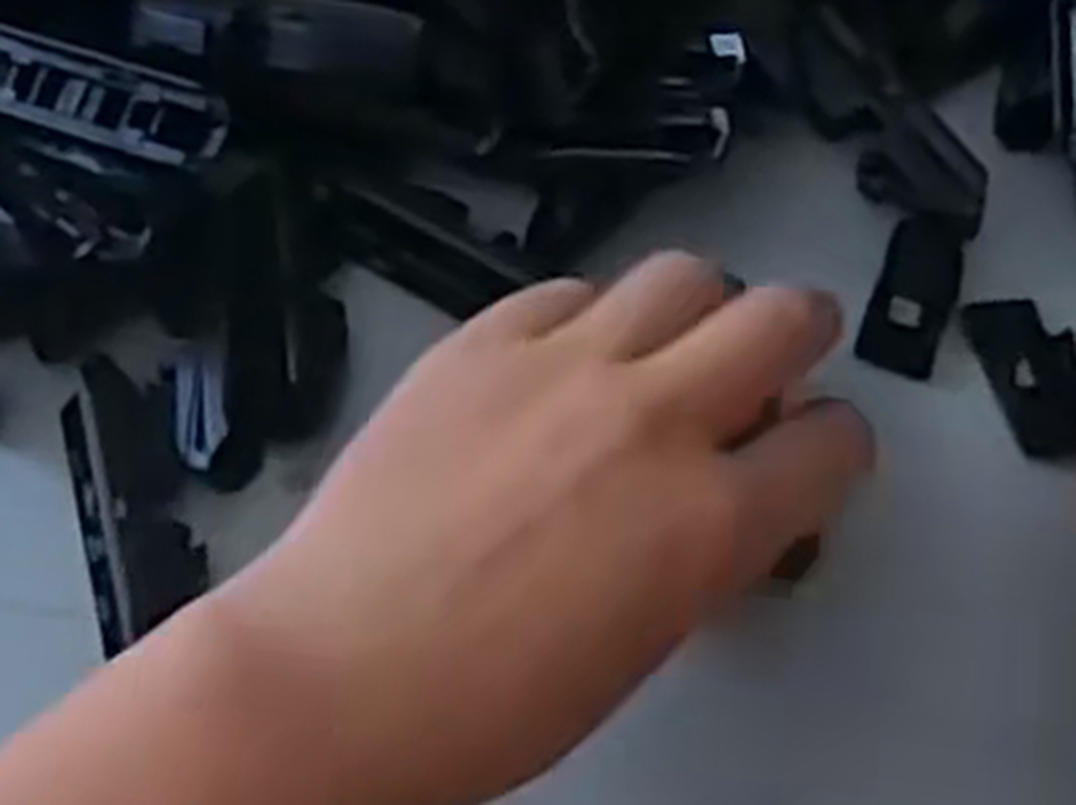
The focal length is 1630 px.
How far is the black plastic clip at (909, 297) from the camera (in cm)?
39.6
